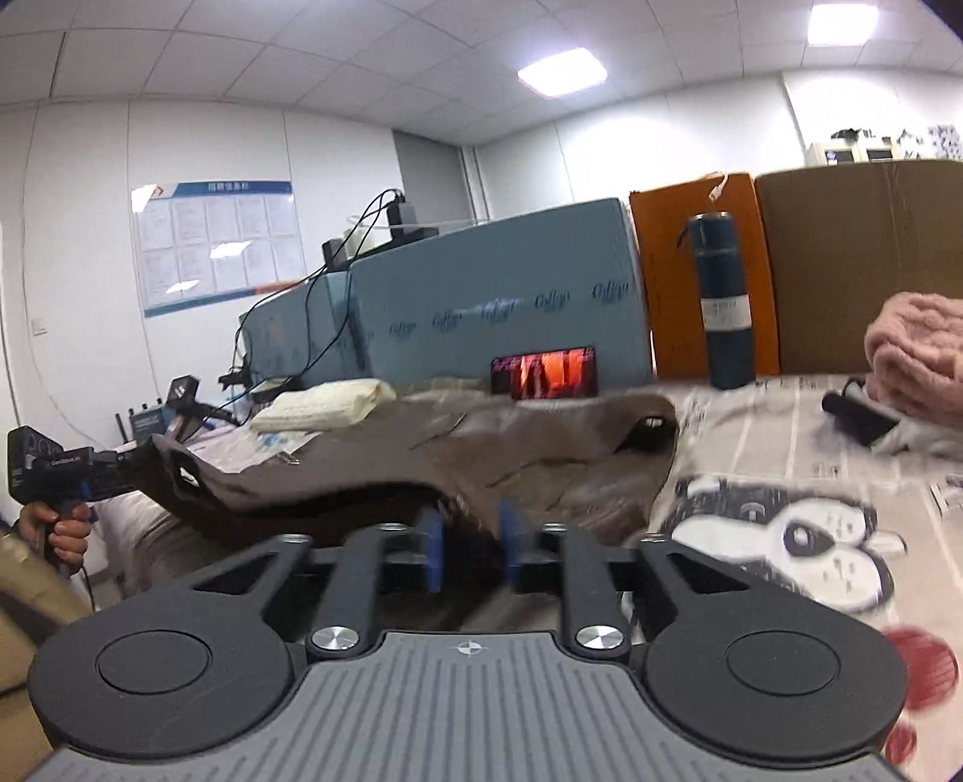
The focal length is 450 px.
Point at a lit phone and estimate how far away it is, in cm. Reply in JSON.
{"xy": [546, 373], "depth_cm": 63.6}
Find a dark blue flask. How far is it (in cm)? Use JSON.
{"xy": [724, 311], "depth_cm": 47.9}
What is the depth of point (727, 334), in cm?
48.5
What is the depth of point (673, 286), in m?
0.590
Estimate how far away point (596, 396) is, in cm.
60.3
